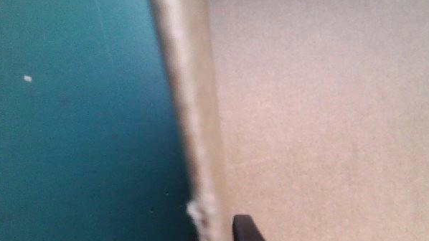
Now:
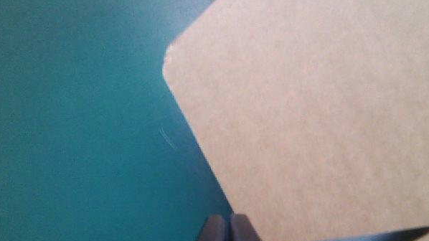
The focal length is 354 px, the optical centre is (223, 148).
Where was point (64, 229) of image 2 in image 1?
out of view
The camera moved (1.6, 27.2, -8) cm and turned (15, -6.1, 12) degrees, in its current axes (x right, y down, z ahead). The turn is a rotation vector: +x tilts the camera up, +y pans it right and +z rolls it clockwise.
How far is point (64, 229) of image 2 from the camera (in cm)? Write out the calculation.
Same point in image 1: out of view, so can't triangulate
Depth ≈ 23.5 cm
